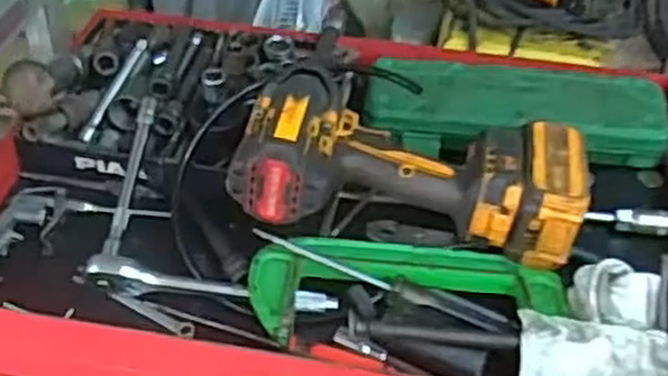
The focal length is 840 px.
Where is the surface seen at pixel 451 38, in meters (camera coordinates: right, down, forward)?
(0.235, -0.298, 1.677)

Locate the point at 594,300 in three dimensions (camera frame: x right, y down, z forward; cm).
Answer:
(18.8, 8.1, 61.2)

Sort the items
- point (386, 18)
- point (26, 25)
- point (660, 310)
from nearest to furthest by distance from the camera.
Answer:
point (660, 310)
point (26, 25)
point (386, 18)

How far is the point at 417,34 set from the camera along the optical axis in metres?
2.046

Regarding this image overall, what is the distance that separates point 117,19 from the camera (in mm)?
895

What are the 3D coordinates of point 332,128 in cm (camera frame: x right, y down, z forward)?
(-0.1, -4.8, 68.2)

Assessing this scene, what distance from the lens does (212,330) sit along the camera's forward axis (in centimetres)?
63.8

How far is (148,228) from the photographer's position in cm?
75.5

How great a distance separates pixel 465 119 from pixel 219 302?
287 mm

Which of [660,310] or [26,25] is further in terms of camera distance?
[26,25]

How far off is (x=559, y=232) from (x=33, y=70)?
18.39 inches

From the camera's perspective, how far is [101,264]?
65.0cm

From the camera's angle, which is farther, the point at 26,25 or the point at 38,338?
the point at 26,25

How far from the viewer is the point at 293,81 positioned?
712 millimetres

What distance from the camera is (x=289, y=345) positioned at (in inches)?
23.97

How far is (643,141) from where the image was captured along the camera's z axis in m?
0.772

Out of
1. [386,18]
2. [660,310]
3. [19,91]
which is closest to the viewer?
[660,310]

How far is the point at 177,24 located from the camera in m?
0.883

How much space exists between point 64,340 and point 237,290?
0.457 ft

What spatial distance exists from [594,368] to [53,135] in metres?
0.498

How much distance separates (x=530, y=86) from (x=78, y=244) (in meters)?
0.438

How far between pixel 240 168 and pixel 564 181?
9.72 inches
